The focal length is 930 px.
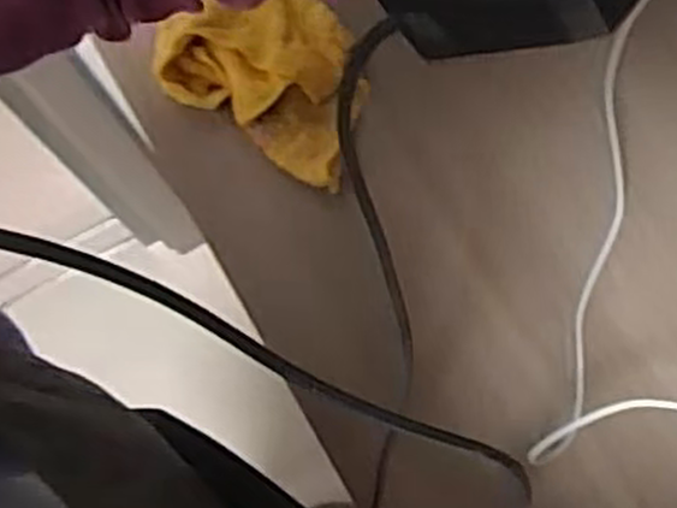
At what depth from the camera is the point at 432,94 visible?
71.7 cm

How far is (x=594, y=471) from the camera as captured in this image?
1.976 feet

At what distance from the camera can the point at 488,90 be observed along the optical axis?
0.707 meters

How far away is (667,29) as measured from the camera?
0.722 m

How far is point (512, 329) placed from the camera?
25.73 inches

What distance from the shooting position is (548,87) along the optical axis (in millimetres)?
692

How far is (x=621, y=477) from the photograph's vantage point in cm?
60.0

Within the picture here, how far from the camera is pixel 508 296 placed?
2.159 ft
